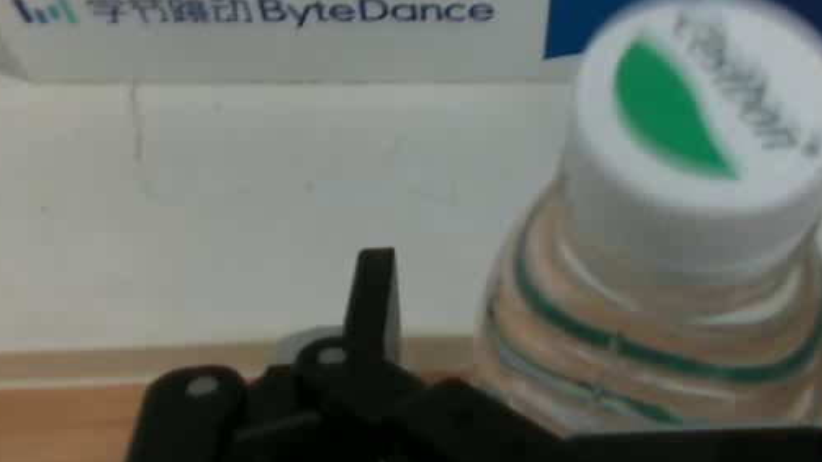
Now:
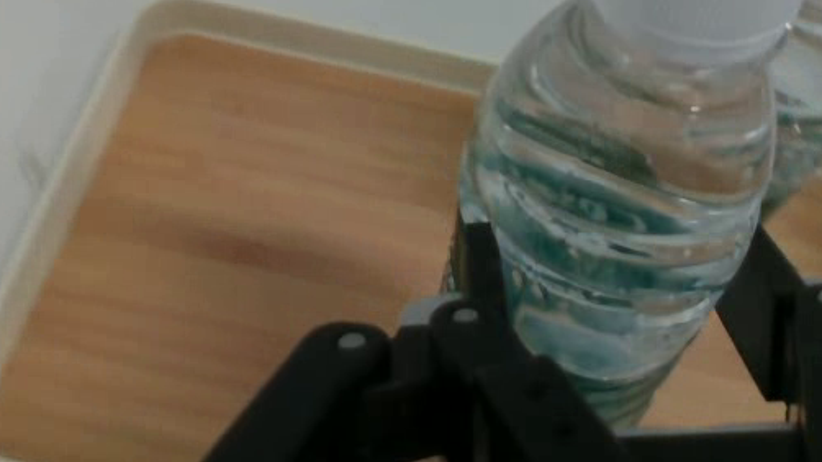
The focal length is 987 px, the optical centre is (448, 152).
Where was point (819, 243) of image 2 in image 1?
out of view
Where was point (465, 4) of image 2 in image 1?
[294, 232]
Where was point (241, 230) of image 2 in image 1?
out of view
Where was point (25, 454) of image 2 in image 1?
out of view
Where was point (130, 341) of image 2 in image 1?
out of view
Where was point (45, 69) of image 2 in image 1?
out of view
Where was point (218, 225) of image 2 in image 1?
out of view
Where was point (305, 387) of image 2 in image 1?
on the gripper
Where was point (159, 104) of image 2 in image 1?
out of view
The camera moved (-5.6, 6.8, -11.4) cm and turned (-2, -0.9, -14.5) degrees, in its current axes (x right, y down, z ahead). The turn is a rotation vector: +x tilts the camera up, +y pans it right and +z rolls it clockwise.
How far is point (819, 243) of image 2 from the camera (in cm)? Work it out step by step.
Match in image 1: out of view, so can't triangulate
Estimated depth ~ 38.6 cm
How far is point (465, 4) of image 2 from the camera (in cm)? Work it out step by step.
Match in image 1: (294, 232)
Lens distortion: small
Corrected for the turn = (294, 232) rotated by (2, 0.9, 14.5) degrees = (299, 159)
Parallax in x = 299 - 465 = -166 px
Pixels from centre = 299 - 448 = -149 px
Depth = (focal length * move right - pixels from centre * move ahead) / parallax = (987 * (-5.6) - (-149) * (-11.4)) / (-166) = (-5527.2 - 1698.6) / (-166) = -7225.8 / (-166) = 43.5 cm
